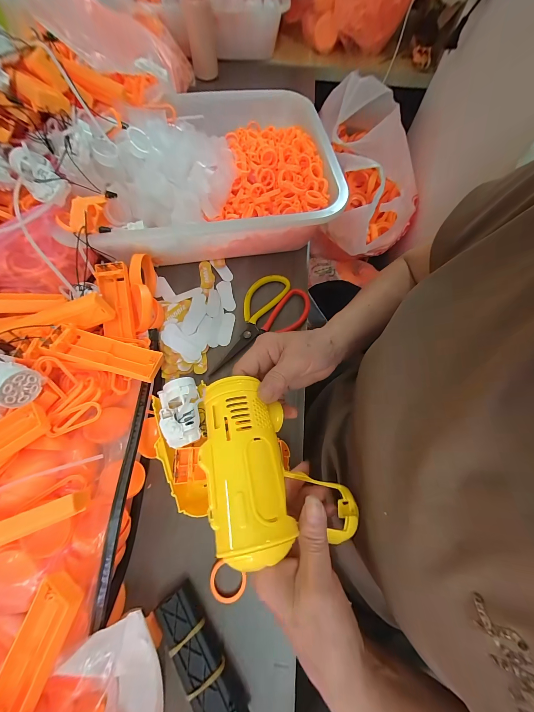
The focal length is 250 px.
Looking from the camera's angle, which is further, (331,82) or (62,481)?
(331,82)

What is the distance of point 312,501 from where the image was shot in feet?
0.58

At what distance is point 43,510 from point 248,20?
90.2 centimetres

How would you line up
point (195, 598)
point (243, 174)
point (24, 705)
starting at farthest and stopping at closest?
point (243, 174) → point (195, 598) → point (24, 705)

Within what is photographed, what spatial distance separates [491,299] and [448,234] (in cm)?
11.1

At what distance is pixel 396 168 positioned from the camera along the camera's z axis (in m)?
0.59

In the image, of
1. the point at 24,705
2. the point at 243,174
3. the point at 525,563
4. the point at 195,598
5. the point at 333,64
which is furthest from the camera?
the point at 333,64

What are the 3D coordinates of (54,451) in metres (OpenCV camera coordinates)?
(-0.199, 0.090, 0.235)

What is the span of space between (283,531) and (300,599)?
1.69 inches

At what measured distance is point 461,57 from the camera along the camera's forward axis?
50.2 centimetres

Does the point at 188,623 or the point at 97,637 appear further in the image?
the point at 188,623

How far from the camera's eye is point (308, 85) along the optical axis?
640 mm

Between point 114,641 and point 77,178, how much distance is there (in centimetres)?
49.6

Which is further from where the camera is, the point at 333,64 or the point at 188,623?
the point at 333,64

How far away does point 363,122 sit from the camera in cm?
61.3

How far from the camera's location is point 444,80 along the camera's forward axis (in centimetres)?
55.0

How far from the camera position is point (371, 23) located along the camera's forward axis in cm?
57.9

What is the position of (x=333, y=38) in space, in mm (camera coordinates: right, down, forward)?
(169, -810, 639)

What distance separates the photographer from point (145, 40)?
415mm

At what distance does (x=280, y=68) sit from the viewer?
60.3 centimetres

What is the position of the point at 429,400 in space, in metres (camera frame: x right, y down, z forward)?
(0.111, 0.031, 0.171)

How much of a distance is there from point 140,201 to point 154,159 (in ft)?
0.18

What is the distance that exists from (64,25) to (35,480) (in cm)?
53.2
